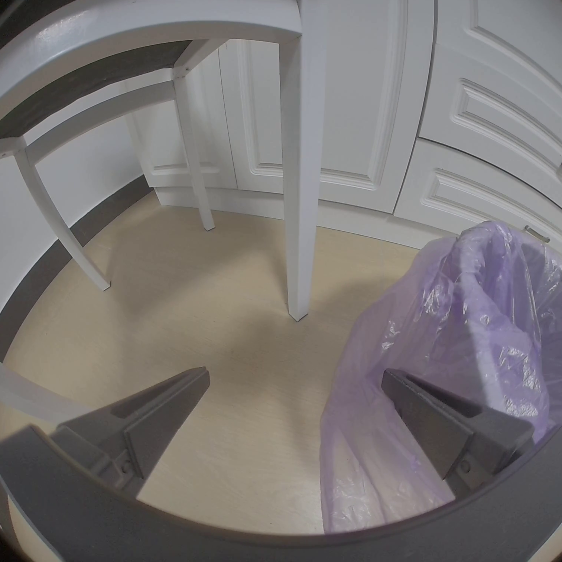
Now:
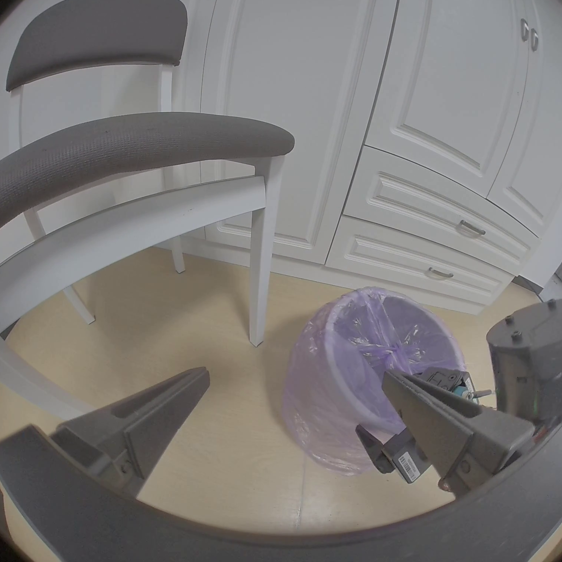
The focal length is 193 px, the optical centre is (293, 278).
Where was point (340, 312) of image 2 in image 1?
[469, 252]
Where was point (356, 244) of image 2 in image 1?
[436, 184]
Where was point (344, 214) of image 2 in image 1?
[421, 136]
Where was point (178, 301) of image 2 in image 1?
[203, 261]
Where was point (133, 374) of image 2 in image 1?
[139, 350]
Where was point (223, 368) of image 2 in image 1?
[249, 350]
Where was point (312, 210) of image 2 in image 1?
[375, 132]
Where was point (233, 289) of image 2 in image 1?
[271, 246]
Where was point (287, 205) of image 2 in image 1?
[340, 127]
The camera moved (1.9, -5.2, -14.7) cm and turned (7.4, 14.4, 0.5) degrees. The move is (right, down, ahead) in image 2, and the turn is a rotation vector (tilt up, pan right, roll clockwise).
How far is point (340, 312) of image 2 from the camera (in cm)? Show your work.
In image 1: (469, 252)
Lens distortion: too large to triangulate
Depth by eye ~ 27.1 cm
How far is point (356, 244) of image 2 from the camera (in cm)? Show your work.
In image 1: (436, 184)
Lens distortion: too large to triangulate
Depth by eye ~ 55.1 cm
